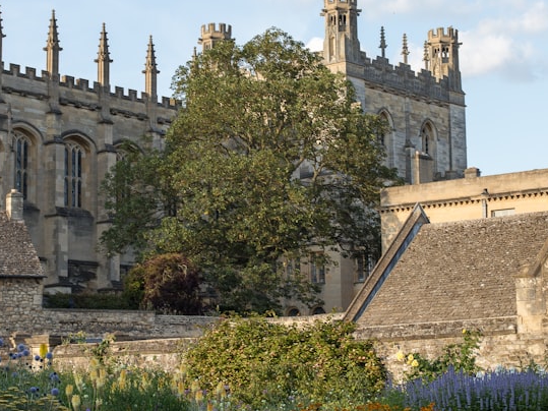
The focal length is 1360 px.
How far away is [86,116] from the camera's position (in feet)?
249

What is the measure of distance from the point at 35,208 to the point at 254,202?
2413 centimetres

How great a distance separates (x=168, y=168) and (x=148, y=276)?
18.8 feet

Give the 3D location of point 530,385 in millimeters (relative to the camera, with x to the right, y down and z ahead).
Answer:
(3057, 2141, 16316)

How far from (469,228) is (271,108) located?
26839 millimetres

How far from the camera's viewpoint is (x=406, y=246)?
2826cm

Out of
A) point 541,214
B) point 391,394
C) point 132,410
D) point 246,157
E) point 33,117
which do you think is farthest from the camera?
point 33,117

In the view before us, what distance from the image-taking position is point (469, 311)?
24.2 meters

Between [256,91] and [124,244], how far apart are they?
32.7 ft

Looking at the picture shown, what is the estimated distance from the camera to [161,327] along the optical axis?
45306 millimetres

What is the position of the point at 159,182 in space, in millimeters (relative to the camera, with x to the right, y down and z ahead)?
(-4793, -954, 56619)

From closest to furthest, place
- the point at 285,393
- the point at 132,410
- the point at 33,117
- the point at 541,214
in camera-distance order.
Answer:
the point at 132,410
the point at 285,393
the point at 541,214
the point at 33,117

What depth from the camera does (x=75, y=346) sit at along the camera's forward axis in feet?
94.6

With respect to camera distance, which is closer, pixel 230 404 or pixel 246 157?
pixel 230 404

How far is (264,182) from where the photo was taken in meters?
51.1

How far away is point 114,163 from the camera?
75350mm

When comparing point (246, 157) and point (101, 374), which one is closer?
point (101, 374)

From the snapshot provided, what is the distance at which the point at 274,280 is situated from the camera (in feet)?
163

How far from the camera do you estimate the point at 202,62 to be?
5637cm

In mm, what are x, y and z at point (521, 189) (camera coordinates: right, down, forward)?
(8953, -573, 49379)

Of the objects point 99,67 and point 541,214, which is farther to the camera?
point 99,67

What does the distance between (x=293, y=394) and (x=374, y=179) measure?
33.6 meters

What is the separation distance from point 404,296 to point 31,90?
166 feet
